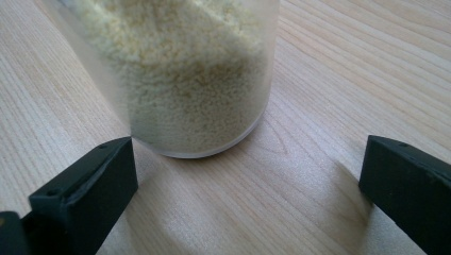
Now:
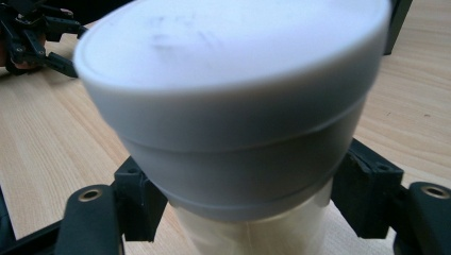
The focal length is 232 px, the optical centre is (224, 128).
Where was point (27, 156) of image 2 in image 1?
out of view
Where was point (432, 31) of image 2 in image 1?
out of view
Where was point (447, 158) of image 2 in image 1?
[418, 105]
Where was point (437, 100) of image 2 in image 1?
[435, 40]
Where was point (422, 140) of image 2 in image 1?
[402, 84]
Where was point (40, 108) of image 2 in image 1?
out of view
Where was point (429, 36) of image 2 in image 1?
out of view
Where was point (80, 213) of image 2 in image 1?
out of view
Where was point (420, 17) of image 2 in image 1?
out of view
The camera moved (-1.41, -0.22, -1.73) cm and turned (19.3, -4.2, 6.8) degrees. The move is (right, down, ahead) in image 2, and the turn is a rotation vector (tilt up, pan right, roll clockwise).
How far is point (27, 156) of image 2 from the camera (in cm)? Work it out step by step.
In image 1: out of view, so can't triangulate
Depth by eye ≈ 22.5 cm
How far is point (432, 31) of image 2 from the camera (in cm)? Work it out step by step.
In image 1: out of view, so can't triangulate
Depth by eye ≈ 28.2 cm
